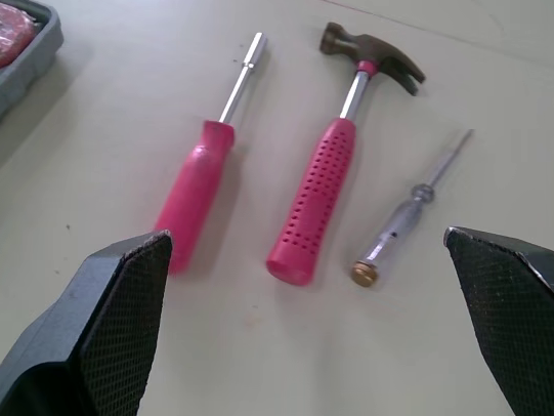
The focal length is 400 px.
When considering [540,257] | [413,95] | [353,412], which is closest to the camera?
[540,257]

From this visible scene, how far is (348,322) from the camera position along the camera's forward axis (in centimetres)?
18.7

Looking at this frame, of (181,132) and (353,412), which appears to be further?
(181,132)

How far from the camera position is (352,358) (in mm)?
179

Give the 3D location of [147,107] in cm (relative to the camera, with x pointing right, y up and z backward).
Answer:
(-7.6, 6.0, -23.8)

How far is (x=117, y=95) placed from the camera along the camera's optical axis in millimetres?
239

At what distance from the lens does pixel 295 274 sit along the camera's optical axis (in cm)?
18.8

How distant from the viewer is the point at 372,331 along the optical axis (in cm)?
18.5

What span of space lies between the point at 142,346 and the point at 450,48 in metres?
0.303

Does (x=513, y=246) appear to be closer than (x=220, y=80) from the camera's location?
Yes

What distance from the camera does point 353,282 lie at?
0.196m

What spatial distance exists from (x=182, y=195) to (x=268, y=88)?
9.9 centimetres

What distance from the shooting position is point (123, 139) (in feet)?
0.737

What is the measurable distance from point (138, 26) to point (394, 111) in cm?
18.0

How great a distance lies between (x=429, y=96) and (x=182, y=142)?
16.3cm

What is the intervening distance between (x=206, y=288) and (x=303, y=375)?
0.193 feet

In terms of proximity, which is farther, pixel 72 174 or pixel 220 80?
pixel 220 80

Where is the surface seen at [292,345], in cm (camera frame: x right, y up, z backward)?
(0.7, -6.2, -18.0)

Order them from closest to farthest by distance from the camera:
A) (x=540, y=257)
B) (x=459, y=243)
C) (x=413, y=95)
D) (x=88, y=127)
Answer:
(x=540, y=257)
(x=459, y=243)
(x=88, y=127)
(x=413, y=95)

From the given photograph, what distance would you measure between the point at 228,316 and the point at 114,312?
121 millimetres

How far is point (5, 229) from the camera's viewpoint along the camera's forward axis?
191 mm

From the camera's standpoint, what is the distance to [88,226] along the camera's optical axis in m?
0.197

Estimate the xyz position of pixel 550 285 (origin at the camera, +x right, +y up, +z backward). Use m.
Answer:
(0.046, -0.013, -0.066)
